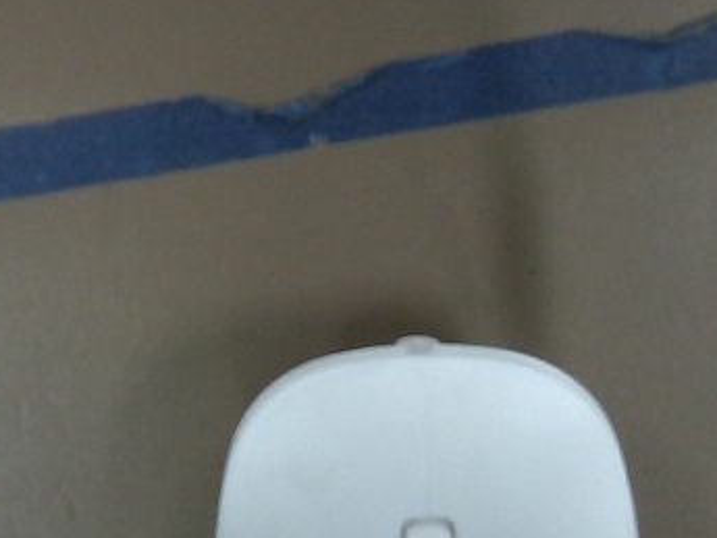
### Which is the closer of the two, the surface at 204,497 or the surface at 410,451?
The surface at 410,451.

### Give me the depth of the surface at 302,55.
0.14 m.

### Between the surface at 302,55 and the surface at 86,254, how far is it?
0.04 m.

